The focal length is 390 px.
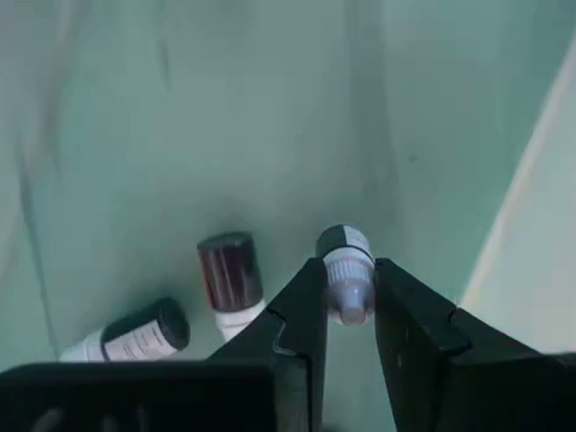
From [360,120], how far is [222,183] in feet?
0.182

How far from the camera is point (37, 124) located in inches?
5.61

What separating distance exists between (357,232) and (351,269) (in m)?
0.029

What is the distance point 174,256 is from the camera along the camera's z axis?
150mm

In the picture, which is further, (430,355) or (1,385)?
(430,355)

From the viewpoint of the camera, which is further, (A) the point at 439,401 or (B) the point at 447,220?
(B) the point at 447,220

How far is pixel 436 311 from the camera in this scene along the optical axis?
7.4 centimetres

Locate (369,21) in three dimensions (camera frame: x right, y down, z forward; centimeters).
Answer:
(2.9, -7.0, 13.7)

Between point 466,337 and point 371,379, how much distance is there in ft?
0.346

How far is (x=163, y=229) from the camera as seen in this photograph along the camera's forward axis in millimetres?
148

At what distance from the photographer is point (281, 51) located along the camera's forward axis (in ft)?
0.456

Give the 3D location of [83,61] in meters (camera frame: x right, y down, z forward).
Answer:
(-0.070, -0.053, 0.139)

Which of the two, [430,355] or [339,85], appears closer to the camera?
[430,355]

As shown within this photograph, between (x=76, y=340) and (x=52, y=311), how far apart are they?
1.4 centimetres

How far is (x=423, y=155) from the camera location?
5.68 inches

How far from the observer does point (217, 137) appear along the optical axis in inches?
5.64

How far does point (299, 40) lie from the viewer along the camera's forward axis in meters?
0.138
